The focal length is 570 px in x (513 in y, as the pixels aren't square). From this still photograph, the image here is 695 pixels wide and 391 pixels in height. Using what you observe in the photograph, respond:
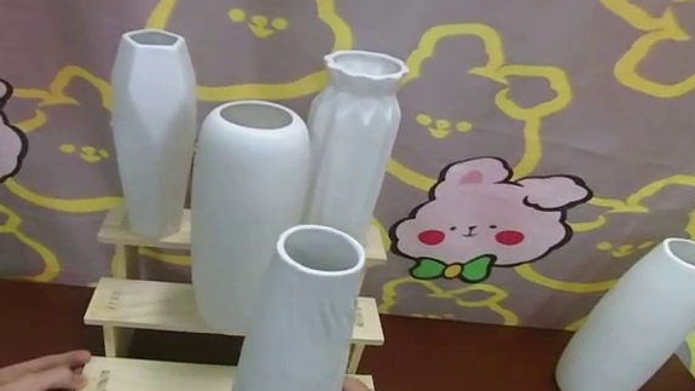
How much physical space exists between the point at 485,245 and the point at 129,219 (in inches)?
15.87

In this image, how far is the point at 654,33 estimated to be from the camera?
1.747 feet

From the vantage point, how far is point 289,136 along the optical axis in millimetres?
433

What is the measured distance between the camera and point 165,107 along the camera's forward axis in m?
0.464

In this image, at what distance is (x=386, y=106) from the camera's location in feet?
1.625

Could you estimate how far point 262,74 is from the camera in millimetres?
557

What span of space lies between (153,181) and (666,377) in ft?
2.238

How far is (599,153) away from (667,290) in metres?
0.158

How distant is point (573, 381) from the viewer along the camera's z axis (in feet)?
2.182

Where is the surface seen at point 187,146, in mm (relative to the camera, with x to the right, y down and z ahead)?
(-144, -49, 503)

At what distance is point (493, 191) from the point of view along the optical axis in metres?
0.642

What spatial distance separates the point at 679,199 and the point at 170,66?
52.7cm

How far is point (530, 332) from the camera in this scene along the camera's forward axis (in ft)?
2.640

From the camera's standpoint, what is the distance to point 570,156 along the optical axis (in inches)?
24.01

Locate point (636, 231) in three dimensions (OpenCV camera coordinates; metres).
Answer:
(0.308, 0.045, 0.666)

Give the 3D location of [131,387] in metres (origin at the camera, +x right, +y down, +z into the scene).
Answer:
(-0.211, 0.209, 0.525)

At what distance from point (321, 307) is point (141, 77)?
251mm
